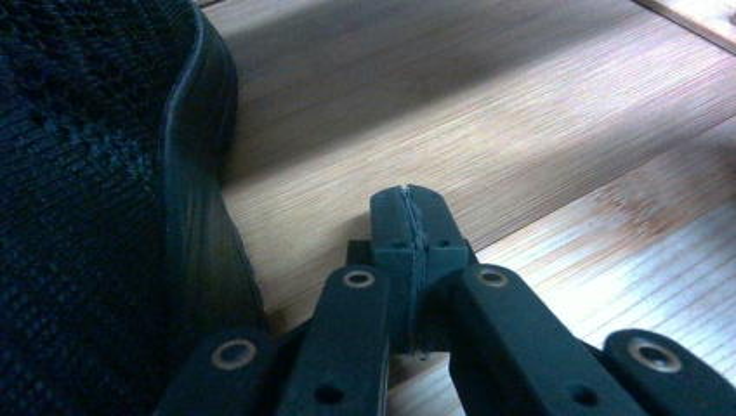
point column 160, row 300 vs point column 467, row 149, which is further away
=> Point column 467, row 149 is deeper.
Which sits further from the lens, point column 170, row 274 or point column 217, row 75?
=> Farther: point column 217, row 75
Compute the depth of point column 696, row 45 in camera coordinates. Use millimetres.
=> Somewhere near 149 mm.
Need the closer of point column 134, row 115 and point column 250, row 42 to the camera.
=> The nearer one is point column 134, row 115.
